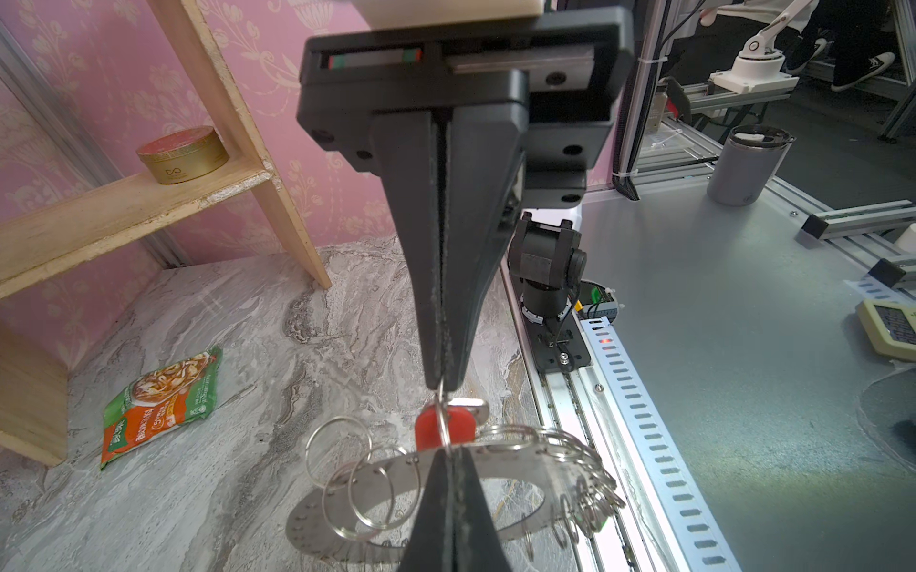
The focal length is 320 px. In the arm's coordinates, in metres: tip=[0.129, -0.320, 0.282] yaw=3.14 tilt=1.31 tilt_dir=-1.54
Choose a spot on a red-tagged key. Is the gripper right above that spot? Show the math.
Red-tagged key: at (461, 425)
Going straight down, the gripper lands: below the picture
Gap right in the picture ≈ 0.003 m
Gap up in the picture ≈ 0.013 m
Picture right, in the arm's axes = (cos(yaw), sin(yaw)) = (cos(3.14), sin(3.14)) = (-1.000, 0.002)
Picture up, in the arm's axes = (-sin(yaw), cos(yaw)) = (-0.002, -1.000)
Move = gap right * picture right + gap up * picture up = 0.003 * (-1.000, 0.002) + 0.013 * (-0.002, -1.000) = (-0.003, -0.013) m
New position = tip + move = (0.129, -0.320) + (-0.003, -0.013) = (0.126, -0.333) m
Length of the move = sqrt((-0.003)^2 + (-0.013)^2) = 0.013 m
Lined up (within 0.02 m)? 0.013 < 0.02, so yes
